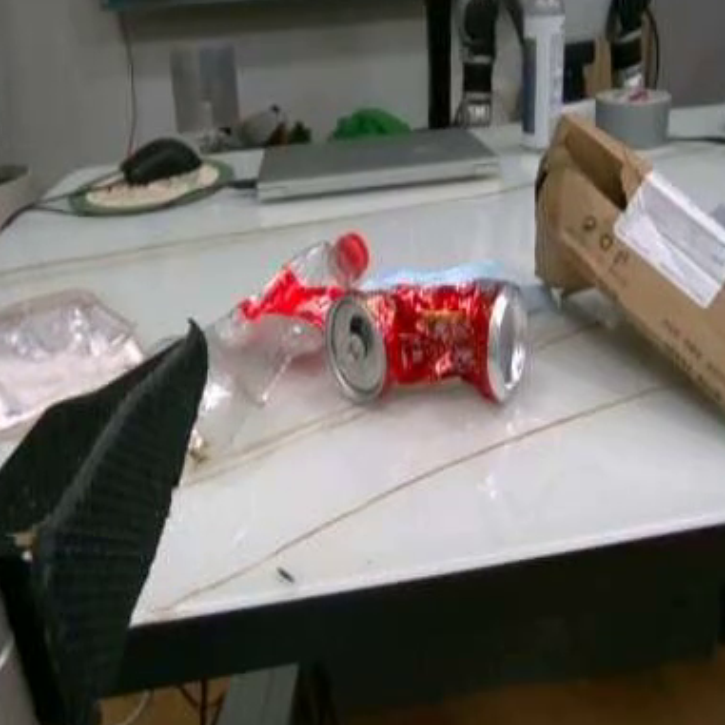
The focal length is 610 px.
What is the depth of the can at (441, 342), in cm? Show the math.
Actual span ≈ 13.2 cm
Opposite edges: (328, 342), (528, 342)
Span in the image = 528 - 328 = 200 px
Distance = focal length · actual span / span in the image = 610 · 13.2 / 200 = 40.3 cm
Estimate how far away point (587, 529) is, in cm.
30.6
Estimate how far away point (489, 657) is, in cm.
115.3
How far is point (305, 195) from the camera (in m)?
0.759
